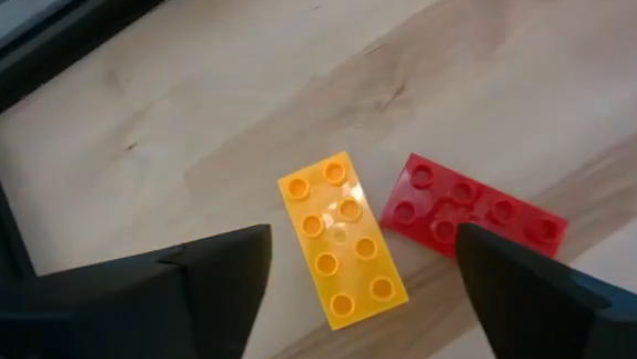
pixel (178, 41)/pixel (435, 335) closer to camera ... pixel (435, 335)
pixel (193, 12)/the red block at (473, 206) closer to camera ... red block at (473, 206)
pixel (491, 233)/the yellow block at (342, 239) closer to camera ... pixel (491, 233)
